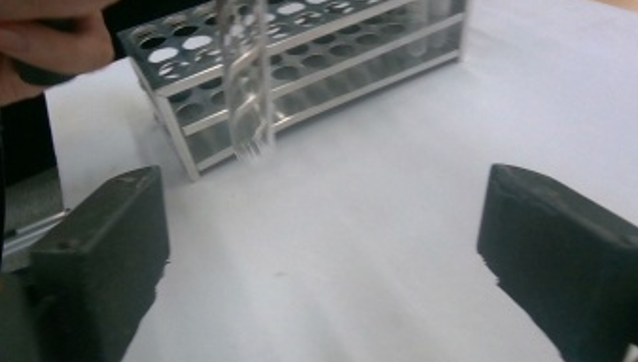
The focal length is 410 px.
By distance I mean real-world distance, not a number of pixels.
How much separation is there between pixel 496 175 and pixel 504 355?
0.123 m

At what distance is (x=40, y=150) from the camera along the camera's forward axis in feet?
3.947

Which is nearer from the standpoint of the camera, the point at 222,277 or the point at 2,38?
the point at 2,38

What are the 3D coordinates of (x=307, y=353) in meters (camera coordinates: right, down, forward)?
(-0.005, 0.079, 0.186)

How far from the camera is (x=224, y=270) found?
223mm

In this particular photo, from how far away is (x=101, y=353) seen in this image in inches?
2.60

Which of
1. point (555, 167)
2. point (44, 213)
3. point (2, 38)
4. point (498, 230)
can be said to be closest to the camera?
point (498, 230)

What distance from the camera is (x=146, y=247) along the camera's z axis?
0.083 metres

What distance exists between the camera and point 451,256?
0.216 meters

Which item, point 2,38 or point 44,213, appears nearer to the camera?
point 2,38

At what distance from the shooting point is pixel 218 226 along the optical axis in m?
0.247

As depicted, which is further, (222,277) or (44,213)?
(44,213)

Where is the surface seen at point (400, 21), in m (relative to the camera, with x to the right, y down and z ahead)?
(0.060, -0.118, 0.314)

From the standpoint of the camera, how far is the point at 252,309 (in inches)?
8.04

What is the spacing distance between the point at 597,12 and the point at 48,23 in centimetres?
43.7

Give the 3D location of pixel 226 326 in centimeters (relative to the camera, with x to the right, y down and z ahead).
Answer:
(-4.6, 7.2, 19.9)

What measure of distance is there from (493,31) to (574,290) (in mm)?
364

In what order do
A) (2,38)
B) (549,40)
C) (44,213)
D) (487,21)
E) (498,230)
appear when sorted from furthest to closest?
(44,213)
(487,21)
(549,40)
(2,38)
(498,230)

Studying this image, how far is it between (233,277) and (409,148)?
0.470 ft

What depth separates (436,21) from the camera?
0.318 m

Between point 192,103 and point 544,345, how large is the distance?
0.768 ft

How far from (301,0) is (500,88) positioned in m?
0.162

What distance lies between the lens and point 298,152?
28.9 cm
